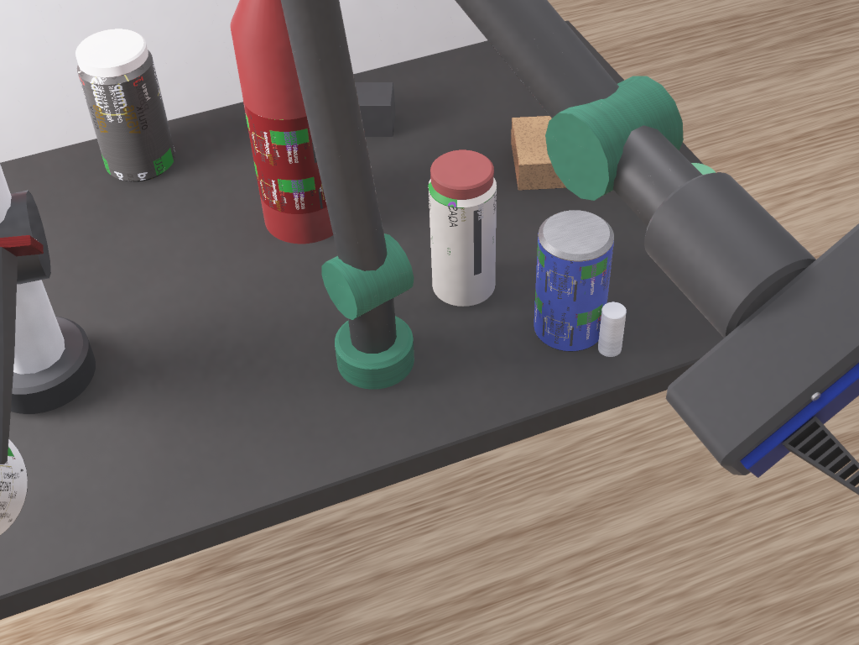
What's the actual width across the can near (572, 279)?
Around 6.3 centimetres, I'd say.

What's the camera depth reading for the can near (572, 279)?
Maybe 99.1 centimetres.

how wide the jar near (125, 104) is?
My estimate is 7.6 centimetres.

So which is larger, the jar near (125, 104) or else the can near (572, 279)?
The jar is bigger.

